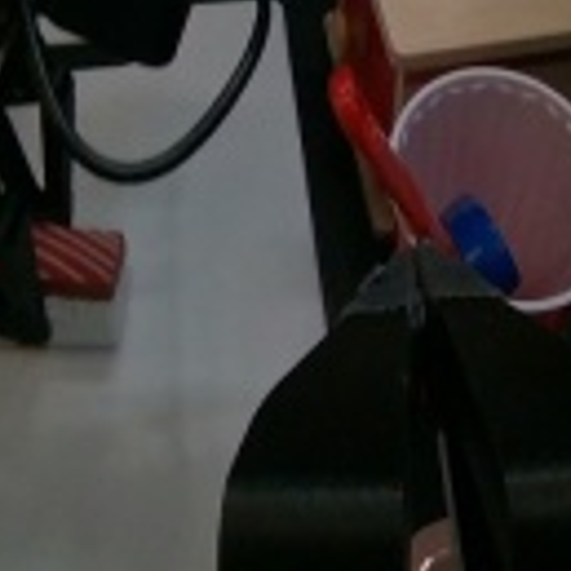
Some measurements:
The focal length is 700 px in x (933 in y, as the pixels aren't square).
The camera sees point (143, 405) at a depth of 36.5 cm.
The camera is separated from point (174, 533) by 33.5 cm.
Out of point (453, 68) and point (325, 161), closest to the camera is point (453, 68).
